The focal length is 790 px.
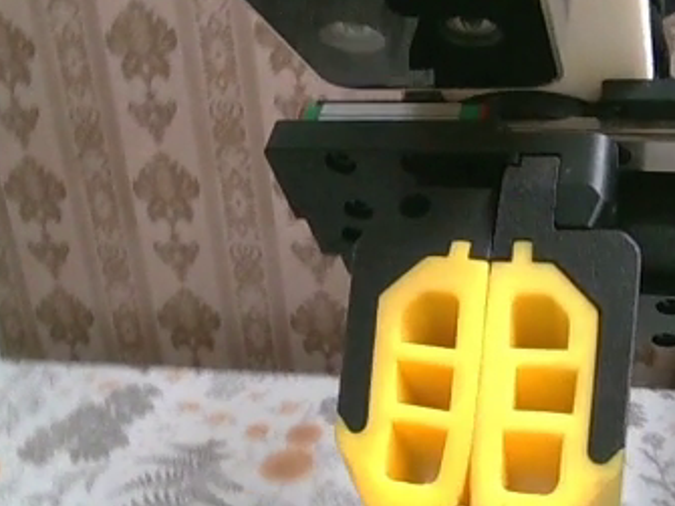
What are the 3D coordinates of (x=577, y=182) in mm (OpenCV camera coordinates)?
(43, -13, 139)

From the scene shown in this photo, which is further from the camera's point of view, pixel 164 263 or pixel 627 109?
pixel 164 263

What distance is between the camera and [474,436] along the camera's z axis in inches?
5.21

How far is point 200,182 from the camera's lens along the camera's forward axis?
0.735m

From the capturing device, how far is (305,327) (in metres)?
0.760

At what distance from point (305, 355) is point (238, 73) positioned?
274 millimetres

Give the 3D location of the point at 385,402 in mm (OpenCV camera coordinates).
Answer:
(9, 26, 139)

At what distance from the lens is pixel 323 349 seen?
2.507ft

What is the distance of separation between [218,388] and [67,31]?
0.345 meters

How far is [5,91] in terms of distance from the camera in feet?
2.480

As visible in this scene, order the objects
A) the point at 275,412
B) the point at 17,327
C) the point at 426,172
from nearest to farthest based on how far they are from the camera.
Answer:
the point at 426,172, the point at 275,412, the point at 17,327

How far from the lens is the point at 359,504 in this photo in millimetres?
529

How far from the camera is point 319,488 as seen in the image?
1.807ft

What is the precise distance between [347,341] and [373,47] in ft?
0.176

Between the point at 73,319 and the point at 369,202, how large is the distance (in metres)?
0.726

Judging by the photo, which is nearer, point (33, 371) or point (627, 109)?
point (627, 109)

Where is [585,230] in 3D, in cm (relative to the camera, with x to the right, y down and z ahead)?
(4.4, -0.4, 13.7)

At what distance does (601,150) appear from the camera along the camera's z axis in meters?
0.141

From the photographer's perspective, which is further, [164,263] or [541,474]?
[164,263]

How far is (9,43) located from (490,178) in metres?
0.693

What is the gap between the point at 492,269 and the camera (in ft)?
0.457

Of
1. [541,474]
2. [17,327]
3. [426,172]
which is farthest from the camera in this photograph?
[17,327]
